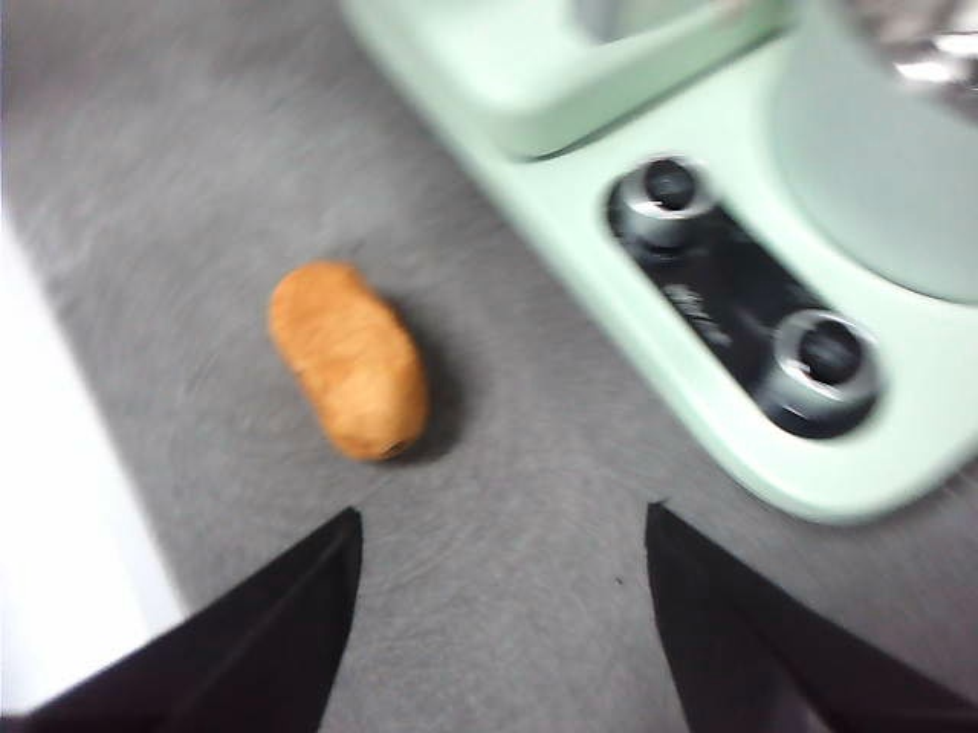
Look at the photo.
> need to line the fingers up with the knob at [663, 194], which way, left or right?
right
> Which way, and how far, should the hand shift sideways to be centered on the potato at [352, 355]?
left: 6.0 cm
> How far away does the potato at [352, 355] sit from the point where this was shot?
27.5 cm
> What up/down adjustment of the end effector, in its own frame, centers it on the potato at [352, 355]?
down: 2.4 cm
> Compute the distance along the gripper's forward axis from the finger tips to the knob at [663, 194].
16.8 cm
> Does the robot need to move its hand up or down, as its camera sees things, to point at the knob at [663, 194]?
up
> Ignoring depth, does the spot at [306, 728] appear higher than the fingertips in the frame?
no
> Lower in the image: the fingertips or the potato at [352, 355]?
the fingertips
